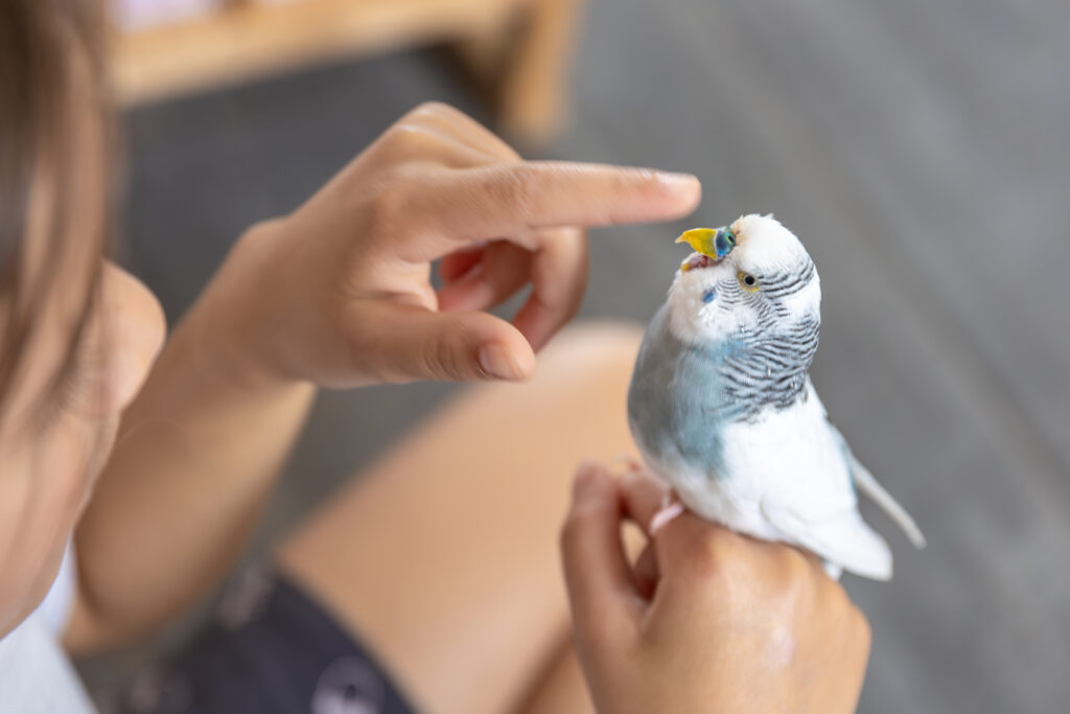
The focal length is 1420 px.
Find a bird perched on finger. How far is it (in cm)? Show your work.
Location: (753, 400)
Edges: (689, 230), (831, 574)
Apparent size = sqrt((831 - 689)^2 + (574 - 230)^2) = 372 px
Real size: about 11.0 cm
Distance = focal length * real size / apparent size = 1420 * 11.0 / 372 = 42.0 cm
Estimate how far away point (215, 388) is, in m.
0.495
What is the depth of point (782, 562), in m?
0.459
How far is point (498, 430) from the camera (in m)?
0.609
